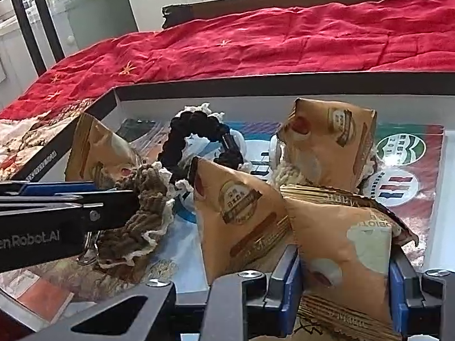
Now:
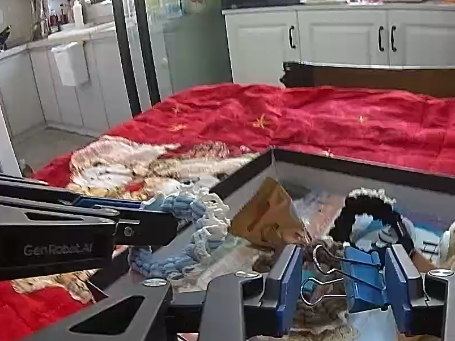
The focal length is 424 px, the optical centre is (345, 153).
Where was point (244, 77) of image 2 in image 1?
hidden
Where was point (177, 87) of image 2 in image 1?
hidden
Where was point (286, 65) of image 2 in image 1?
[165, 11]
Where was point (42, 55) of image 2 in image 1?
out of view
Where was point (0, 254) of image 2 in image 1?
on the gripper
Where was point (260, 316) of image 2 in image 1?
on the gripper
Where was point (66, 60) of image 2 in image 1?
out of view
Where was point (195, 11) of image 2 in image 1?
out of view
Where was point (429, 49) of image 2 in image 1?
out of view
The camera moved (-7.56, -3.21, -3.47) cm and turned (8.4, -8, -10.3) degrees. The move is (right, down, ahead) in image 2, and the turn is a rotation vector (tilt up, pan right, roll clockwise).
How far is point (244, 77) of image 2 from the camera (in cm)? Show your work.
In image 1: hidden, so can't triangulate
Depth ≈ 220.3 cm
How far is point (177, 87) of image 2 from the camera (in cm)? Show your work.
In image 1: hidden, so can't triangulate
Depth ≈ 204.6 cm
